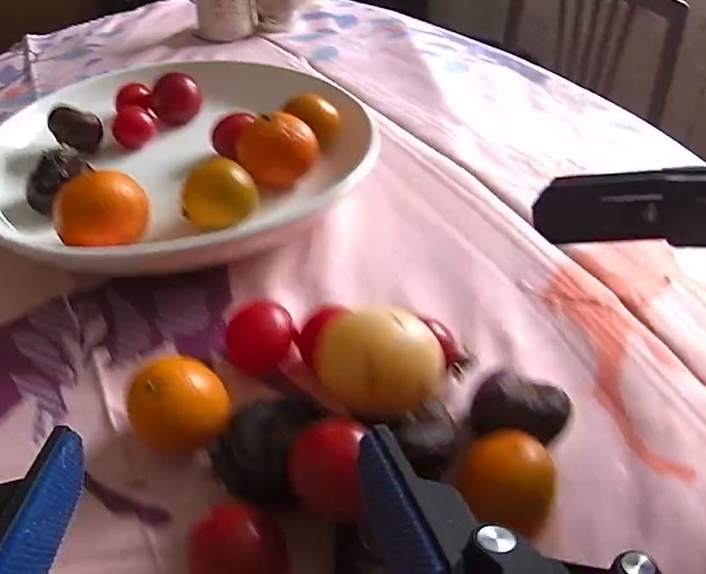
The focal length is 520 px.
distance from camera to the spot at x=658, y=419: 8.0 in
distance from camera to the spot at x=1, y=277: 9.2 in
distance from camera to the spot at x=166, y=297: 9.4 in
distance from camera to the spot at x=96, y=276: 9.6 in
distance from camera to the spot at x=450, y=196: 12.5 in
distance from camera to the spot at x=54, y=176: 9.9 in
